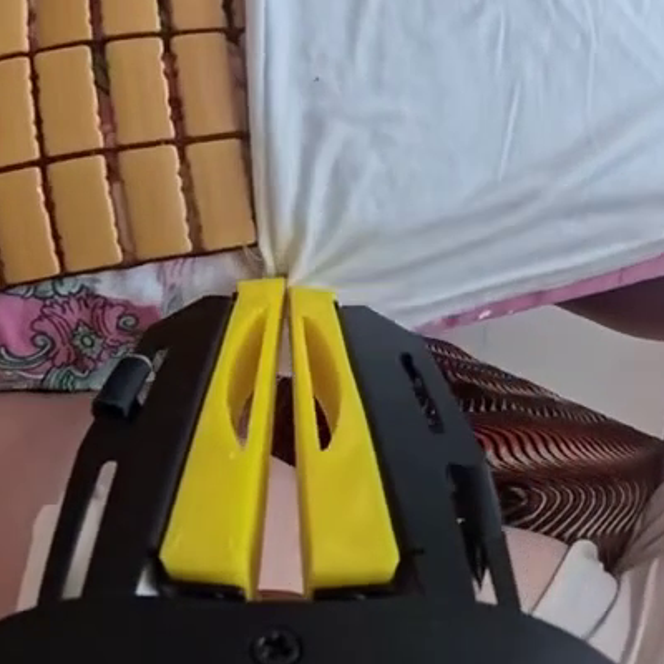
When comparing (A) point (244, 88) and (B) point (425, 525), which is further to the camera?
(A) point (244, 88)

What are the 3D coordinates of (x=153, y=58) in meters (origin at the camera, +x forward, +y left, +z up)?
(0.132, 0.059, 0.090)

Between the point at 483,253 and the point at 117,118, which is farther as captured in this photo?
the point at 483,253

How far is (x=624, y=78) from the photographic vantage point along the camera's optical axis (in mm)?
212

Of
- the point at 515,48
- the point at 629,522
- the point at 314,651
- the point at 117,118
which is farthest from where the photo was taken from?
the point at 629,522

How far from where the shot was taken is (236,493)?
0.072m

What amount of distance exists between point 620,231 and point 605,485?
0.201m

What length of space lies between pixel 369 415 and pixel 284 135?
108 millimetres

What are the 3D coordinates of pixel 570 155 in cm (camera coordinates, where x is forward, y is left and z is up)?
(20.6, -12.0, 8.4)

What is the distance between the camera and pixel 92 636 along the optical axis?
47 millimetres

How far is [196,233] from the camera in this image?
0.496 ft

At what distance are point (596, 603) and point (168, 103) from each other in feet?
1.109

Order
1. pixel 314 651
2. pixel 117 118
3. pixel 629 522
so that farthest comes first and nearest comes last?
pixel 629 522 > pixel 117 118 > pixel 314 651

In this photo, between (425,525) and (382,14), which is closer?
(425,525)

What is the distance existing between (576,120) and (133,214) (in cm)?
21.1

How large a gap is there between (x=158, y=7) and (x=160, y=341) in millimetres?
119

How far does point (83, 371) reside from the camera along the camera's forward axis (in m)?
0.168

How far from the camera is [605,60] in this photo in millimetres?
205

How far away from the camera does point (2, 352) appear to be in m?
0.147

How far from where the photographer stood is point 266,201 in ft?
0.505

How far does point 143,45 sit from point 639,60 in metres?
0.269

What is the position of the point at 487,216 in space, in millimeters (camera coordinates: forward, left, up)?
(197, -69, 49)

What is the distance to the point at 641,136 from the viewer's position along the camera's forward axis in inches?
8.86
